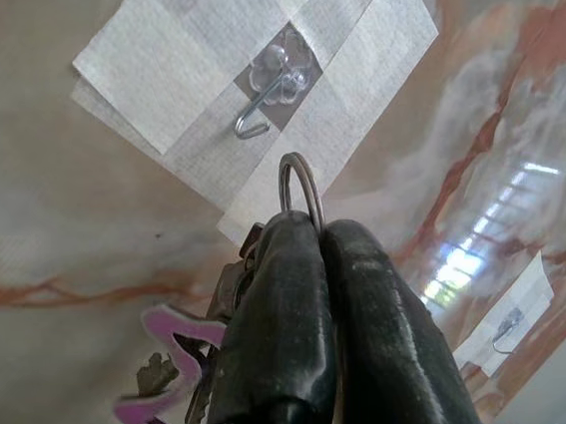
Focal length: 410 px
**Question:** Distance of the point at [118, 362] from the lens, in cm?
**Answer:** 15.0 cm

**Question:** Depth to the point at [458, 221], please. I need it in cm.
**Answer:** 22.8 cm

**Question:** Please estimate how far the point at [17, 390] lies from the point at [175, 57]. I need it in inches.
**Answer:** 4.8 in

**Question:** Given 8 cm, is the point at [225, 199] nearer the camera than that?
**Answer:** no

